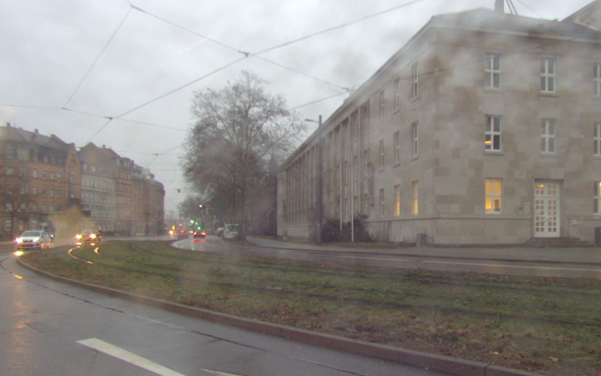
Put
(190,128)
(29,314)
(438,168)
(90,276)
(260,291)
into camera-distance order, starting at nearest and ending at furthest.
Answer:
(29,314) < (260,291) < (90,276) < (438,168) < (190,128)

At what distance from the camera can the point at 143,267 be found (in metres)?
20.6

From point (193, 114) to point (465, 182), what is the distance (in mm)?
30795

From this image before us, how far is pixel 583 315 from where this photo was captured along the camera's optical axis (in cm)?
752

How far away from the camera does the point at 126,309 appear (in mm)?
9716

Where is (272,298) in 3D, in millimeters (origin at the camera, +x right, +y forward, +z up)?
(-530, 10253, -2107)

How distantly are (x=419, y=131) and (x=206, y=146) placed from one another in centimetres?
2488

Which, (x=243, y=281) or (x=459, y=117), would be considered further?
(x=459, y=117)

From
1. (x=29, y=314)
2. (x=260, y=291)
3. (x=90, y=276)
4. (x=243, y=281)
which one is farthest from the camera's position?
(x=90, y=276)

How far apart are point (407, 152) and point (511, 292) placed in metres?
22.6

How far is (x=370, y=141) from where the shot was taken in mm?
40848

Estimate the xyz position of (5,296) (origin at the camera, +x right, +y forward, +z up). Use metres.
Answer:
(-6.68, 12.38, -2.40)

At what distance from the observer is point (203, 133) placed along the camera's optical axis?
51.5 metres

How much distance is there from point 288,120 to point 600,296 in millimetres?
44965

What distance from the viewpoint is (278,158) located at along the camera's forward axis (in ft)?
172

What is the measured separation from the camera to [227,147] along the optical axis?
54.9 m

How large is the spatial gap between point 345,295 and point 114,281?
707 cm

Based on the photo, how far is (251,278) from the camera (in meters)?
15.1

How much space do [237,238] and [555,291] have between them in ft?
152

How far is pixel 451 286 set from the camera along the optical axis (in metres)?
12.0

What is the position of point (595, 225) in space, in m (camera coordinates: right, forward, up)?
(17.60, 29.99, -2.18)

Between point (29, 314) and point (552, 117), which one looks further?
point (552, 117)
